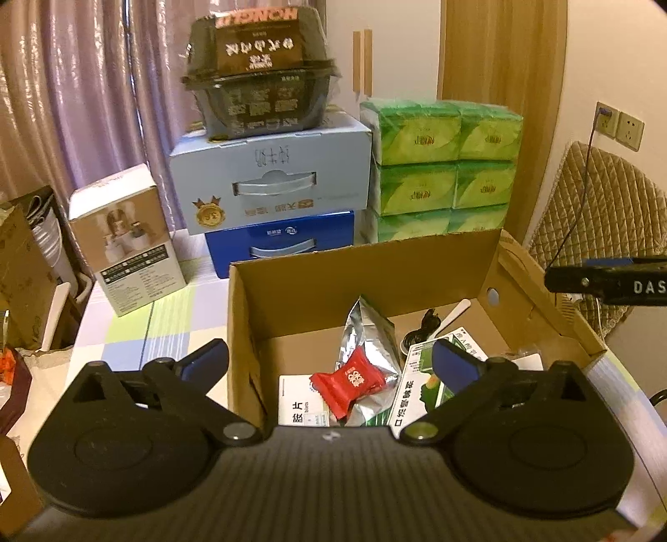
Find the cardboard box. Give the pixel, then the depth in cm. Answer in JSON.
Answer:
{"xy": [363, 267], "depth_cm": 34.5}

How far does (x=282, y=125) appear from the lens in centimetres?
37.4

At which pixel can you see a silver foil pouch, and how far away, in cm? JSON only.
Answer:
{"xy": [369, 346], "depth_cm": 31.3}

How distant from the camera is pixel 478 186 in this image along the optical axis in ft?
1.528

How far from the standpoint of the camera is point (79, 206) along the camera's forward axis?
0.315 m

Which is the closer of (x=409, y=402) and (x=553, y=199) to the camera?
(x=409, y=402)

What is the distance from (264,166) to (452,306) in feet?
1.074

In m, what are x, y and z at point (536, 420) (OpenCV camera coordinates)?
(0.048, 0.036, 0.054)

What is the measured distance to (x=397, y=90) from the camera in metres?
0.729

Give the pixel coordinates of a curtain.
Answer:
(84, 84)

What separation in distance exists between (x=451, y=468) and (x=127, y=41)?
145.9cm

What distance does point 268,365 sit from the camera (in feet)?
1.173

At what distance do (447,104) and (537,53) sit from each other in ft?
1.768

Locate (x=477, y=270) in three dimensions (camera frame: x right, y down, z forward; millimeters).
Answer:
(201, 6, 394)

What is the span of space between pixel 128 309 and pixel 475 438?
50.2 cm

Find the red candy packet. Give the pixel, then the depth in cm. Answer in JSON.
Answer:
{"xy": [352, 382], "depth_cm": 27.2}

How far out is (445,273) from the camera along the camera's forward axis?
1.252 feet

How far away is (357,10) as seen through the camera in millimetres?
759

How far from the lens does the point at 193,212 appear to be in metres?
0.399

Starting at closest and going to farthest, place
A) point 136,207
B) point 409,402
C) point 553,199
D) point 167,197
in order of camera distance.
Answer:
1. point 409,402
2. point 136,207
3. point 553,199
4. point 167,197

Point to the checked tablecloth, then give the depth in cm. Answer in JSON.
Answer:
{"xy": [167, 317], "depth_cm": 41.7}

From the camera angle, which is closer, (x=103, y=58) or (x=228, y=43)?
(x=228, y=43)
